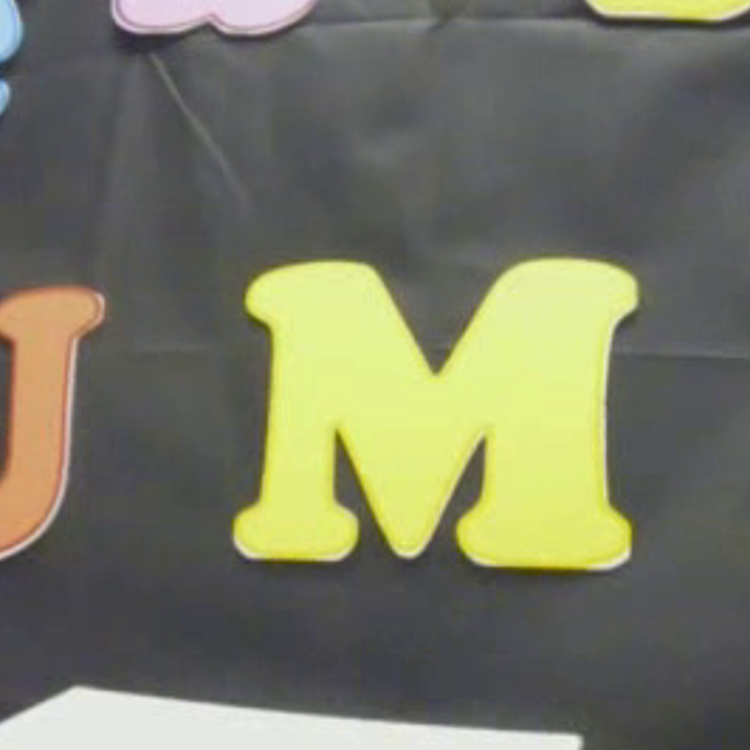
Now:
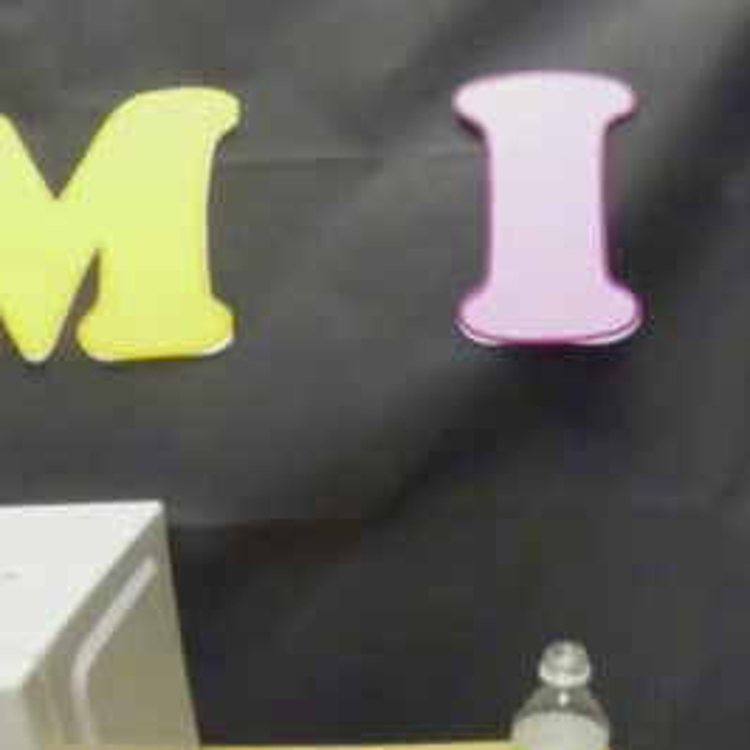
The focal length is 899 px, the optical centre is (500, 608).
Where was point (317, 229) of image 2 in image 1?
[723, 437]
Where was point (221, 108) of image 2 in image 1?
[618, 288]
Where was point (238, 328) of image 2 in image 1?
[637, 543]
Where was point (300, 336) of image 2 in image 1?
[705, 557]
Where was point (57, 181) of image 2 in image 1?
[437, 353]
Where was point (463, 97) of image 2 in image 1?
out of view
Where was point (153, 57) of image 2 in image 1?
[538, 218]
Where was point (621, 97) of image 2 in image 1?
out of view
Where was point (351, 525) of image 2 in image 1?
out of view
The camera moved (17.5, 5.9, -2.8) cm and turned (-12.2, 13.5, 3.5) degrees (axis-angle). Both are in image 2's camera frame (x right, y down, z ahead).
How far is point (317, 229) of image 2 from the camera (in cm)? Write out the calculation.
In image 1: (723, 437)
Lens distortion: too large to triangulate
Depth by eye ≈ 73.8 cm
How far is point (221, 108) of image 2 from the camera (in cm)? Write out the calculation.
In image 1: (618, 288)
Lens distortion: too large to triangulate
Depth by eye ≈ 68.8 cm
